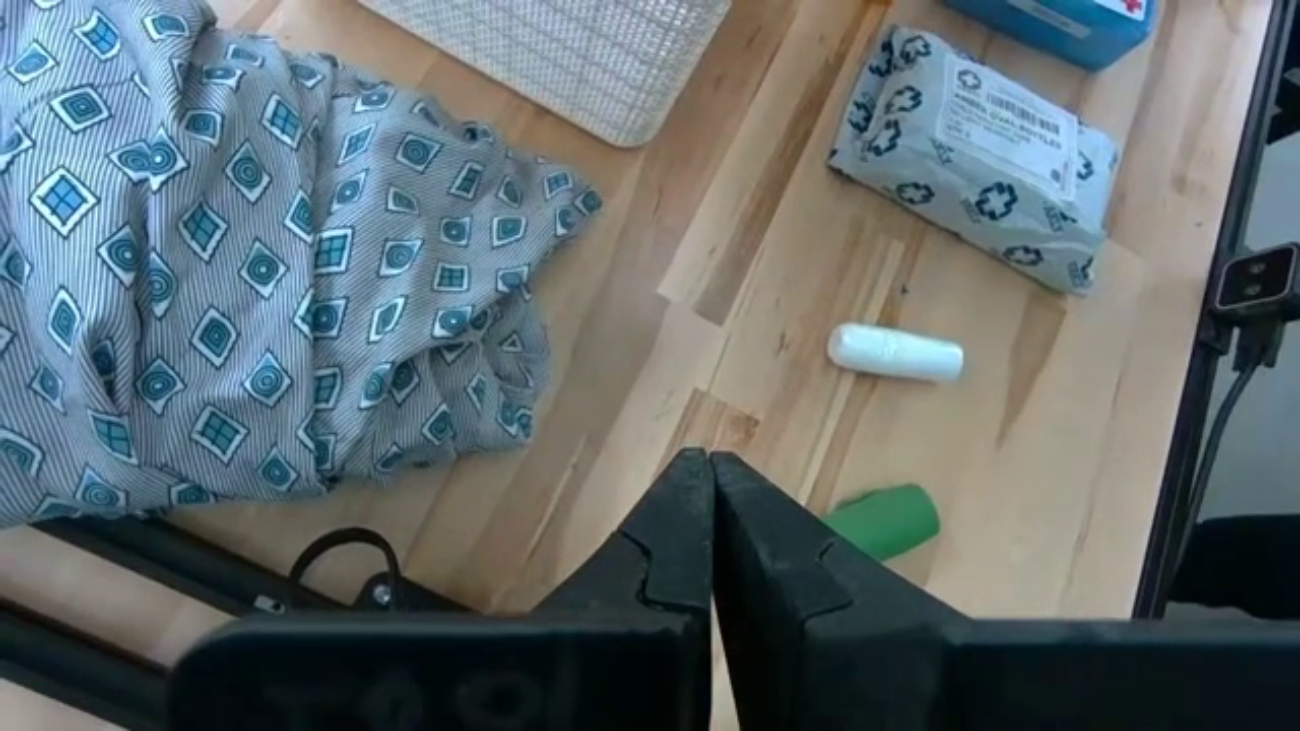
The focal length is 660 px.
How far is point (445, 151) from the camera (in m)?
0.311
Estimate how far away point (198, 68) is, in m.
0.260
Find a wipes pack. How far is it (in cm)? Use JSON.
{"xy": [955, 141], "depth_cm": 39.4}
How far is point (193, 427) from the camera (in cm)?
25.2
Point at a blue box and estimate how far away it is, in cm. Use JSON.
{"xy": [1103, 37], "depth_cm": 46.6}
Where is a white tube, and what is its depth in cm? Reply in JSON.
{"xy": [868, 348], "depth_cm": 38.3}
